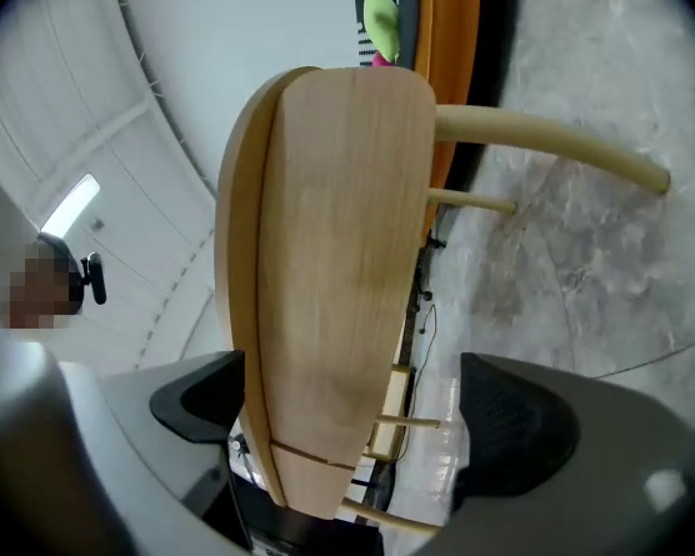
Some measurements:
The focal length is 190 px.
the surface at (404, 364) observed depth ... 153.0 cm
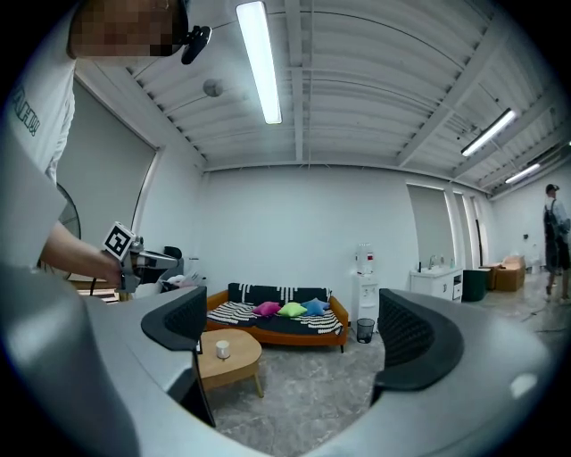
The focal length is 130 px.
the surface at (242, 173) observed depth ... 238.4 cm
